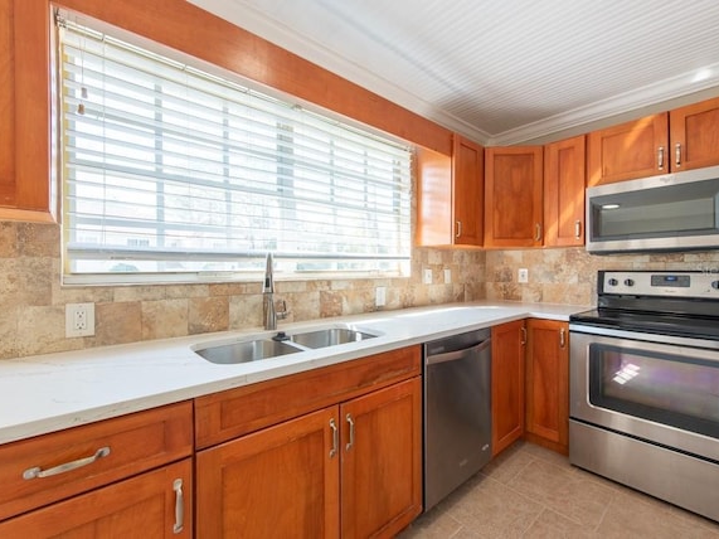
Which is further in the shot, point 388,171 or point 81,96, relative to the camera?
point 388,171

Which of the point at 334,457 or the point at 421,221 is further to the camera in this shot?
the point at 421,221

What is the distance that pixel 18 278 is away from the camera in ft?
3.95

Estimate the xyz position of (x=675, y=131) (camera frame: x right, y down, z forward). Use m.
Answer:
(1.88, -0.82, 1.96)

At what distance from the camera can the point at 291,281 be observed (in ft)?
6.23

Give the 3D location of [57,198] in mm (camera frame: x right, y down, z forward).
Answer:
(-1000, -236, 1142)

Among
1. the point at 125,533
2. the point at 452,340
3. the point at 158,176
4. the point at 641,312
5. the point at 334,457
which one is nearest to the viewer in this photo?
the point at 125,533

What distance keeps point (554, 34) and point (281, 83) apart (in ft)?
4.78

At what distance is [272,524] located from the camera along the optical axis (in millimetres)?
1106

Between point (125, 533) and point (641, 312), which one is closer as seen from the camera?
point (125, 533)

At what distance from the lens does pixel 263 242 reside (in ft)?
6.02

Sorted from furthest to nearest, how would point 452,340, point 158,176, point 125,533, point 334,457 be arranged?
point 452,340 → point 158,176 → point 334,457 → point 125,533

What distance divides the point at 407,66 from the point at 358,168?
667mm

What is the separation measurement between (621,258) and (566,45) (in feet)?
4.89

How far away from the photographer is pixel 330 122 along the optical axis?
207 cm

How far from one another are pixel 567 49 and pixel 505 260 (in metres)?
1.69

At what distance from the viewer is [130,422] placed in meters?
0.84

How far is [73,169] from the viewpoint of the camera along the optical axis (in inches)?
51.7

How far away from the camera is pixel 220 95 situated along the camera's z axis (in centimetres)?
164

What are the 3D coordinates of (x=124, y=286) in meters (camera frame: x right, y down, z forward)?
(-0.95, 0.07, 1.39)

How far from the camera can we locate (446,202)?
245 centimetres

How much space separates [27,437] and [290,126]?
66.0 inches

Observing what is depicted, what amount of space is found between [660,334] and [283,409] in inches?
76.0
